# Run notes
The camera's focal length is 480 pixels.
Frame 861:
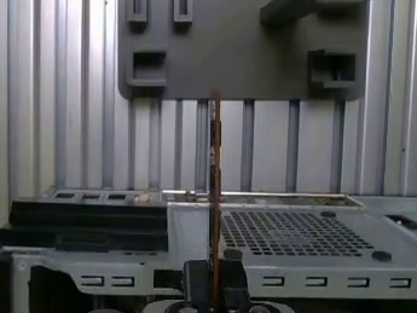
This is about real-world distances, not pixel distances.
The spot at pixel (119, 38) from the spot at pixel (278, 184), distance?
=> 0.182 m
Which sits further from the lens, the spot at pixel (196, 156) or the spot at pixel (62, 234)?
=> the spot at pixel (196, 156)
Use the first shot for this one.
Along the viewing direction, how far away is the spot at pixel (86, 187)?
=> 0.399 m
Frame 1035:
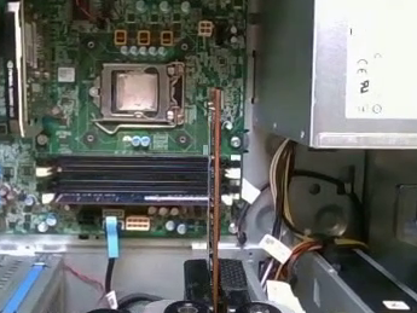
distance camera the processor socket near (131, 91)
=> 0.376 m
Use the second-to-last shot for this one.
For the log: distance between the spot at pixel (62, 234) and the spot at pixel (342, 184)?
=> 0.258 m
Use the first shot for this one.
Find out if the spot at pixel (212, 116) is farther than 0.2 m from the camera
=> yep
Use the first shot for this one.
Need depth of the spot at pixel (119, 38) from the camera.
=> 0.380 m
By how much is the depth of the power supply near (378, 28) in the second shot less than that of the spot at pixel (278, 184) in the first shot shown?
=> 0.164 m
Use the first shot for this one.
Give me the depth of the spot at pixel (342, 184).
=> 0.423 m
